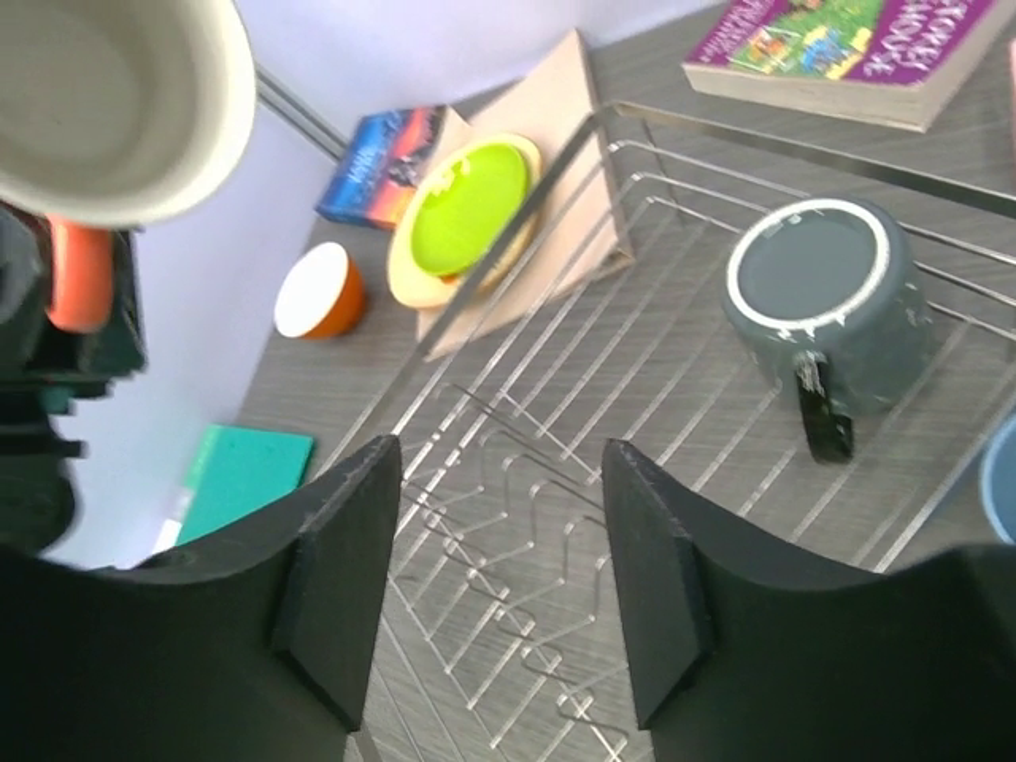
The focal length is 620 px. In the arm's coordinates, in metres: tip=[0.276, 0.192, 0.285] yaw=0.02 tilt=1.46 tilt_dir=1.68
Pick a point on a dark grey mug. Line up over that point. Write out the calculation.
Dark grey mug: pixel (823, 300)
Where the gripper would land: (807, 625)
Gap right in the picture ≈ 0.064 m
Gap up in the picture ≈ 0.114 m
Picture right, in the arm's axes = (cos(yaw), sin(yaw)) = (cos(0.02), sin(0.02)) = (1.000, 0.020)
Picture up, in the arm's axes = (-sin(yaw), cos(yaw)) = (-0.020, 1.000)
Move = gap right * picture right + gap up * picture up = 0.064 * (1.000, 0.020) + 0.114 * (-0.020, 1.000) = (0.062, 0.115) m
New position = tip + move = (0.276, 0.192) + (0.062, 0.115) = (0.338, 0.307) m
Length of the move = sqrt(0.062^2 + 0.115^2) = 0.131 m
Lined up before the move (within 0.02 m)? 0.131 >= 0.02, so no
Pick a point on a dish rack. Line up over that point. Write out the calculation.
Dish rack: pixel (499, 659)
Where the gripper would land: (807, 625)
Gap right in the picture ≈ -0.205 m
Gap up in the picture ≈ -0.002 m
Picture right, in the arm's axes = (cos(yaw), sin(yaw)) = (cos(0.02), sin(0.02)) = (1.000, 0.020)
Picture up, in the arm's axes = (-sin(yaw), cos(yaw)) = (-0.020, 1.000)
Move = gap right * picture right + gap up * picture up = -0.205 * (1.000, 0.020) + (-0.002) * (-0.020, 1.000) = (-0.205, -0.006) m
New position = tip + move = (0.276, 0.192) + (-0.205, -0.006) = (0.071, 0.186) m
Length of the move = sqrt((-0.205)^2 + (-0.006)^2) = 0.205 m
Lined up before the move (within 0.02 m)? 0.205 >= 0.02, so no
